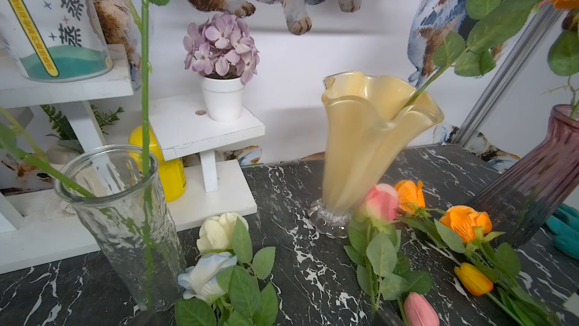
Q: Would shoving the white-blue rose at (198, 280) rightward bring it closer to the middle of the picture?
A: yes
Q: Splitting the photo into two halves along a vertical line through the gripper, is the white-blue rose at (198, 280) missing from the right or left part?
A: right
